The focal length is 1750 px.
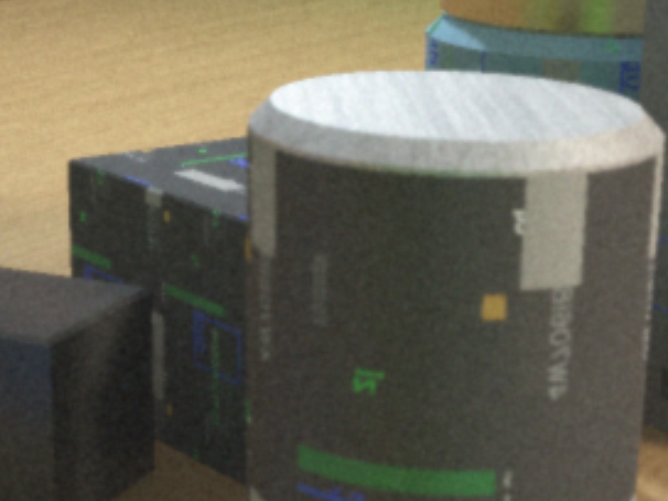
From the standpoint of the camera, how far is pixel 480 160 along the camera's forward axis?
0.279m

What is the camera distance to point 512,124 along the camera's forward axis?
0.295 meters

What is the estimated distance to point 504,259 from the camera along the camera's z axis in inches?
11.12

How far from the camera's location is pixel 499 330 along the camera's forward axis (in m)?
0.285

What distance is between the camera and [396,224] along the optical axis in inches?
11.11

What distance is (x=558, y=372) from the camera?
0.955 ft

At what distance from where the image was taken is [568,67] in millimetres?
471

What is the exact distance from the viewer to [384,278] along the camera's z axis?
0.285 m

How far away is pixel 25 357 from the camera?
38.0cm
